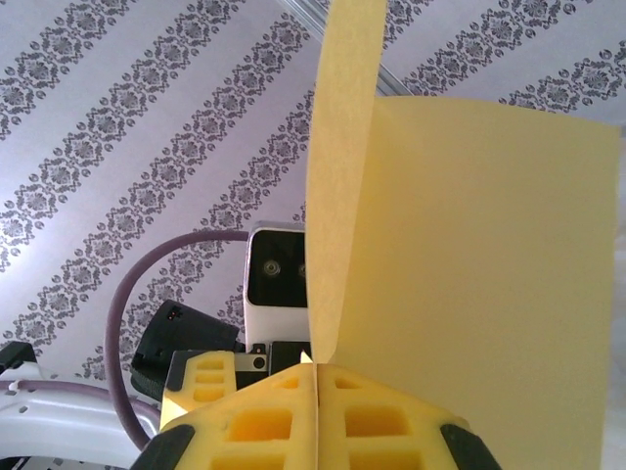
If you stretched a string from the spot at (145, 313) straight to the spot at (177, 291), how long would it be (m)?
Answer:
0.069 meters
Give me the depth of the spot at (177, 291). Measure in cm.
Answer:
72.0 centimeters
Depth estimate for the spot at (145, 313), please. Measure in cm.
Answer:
70.6 centimeters
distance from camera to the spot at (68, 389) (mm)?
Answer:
316 millimeters
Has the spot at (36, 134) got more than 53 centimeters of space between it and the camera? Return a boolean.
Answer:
True
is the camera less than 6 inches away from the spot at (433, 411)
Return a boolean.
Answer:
True
